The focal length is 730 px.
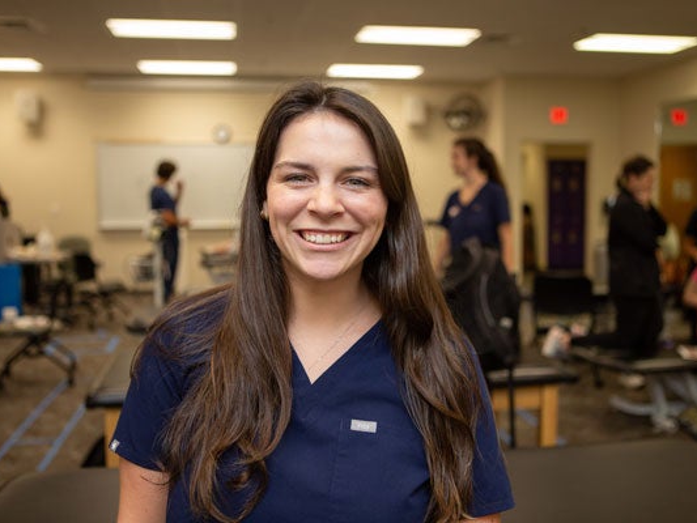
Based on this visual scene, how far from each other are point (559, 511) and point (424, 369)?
577mm

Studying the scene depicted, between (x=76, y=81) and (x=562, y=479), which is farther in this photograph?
(x=76, y=81)

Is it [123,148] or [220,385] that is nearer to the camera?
[220,385]

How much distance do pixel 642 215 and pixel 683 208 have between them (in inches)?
199

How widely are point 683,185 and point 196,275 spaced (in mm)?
6317

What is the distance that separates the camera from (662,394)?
424cm

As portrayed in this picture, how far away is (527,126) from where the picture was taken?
9.55 meters

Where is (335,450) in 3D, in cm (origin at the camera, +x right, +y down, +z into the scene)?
(-2, 28, 107)

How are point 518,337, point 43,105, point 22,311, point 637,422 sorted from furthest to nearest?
point 43,105 → point 22,311 → point 637,422 → point 518,337

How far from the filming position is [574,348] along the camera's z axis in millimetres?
4198

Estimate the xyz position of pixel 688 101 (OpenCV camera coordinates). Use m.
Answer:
(3.95, -1.86, 8.37)

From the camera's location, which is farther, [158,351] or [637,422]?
[637,422]

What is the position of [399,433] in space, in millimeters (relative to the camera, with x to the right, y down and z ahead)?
(78, 261, 1104)

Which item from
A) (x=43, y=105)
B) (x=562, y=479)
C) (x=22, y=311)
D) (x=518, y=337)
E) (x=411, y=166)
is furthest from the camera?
(x=43, y=105)

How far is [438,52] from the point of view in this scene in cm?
793

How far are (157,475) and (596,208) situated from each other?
946cm

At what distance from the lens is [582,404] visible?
4593 mm

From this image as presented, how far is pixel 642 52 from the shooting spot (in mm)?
7952

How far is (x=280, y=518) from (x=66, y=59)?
8371 millimetres

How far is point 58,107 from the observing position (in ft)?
31.2

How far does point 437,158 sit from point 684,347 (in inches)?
257

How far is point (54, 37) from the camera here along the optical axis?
23.3 ft

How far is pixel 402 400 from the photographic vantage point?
3.69ft
